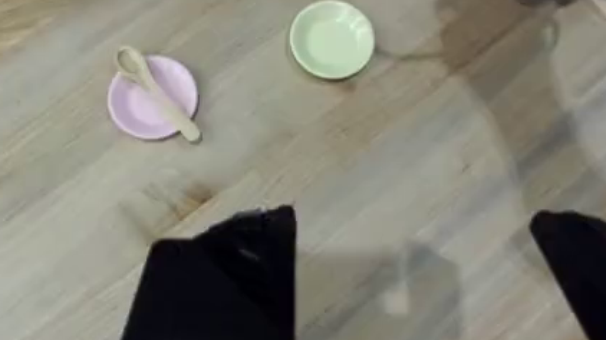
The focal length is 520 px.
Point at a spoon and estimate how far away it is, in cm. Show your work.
Pixel: (131, 60)
Opposite edges: (118, 50), (200, 135)
Apparent size = √((200 - 118)² + (135 - 50)²) = 118 px
True size ≈ 11.0 cm
Depth = focal length · true size / apparent size = 520 · 11.0 / 118 = 48.5 cm
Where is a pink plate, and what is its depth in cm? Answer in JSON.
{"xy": [140, 122], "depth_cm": 46.8}
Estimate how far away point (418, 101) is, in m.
0.490
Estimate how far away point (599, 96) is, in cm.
50.0
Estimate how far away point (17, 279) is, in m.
0.440
